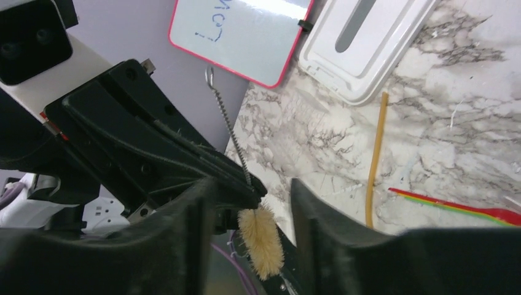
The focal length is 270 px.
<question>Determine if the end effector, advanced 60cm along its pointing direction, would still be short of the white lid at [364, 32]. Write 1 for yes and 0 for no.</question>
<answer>0</answer>
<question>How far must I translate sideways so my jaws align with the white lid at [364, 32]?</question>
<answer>For the white lid at [364, 32]: 17.0cm to the right.</answer>
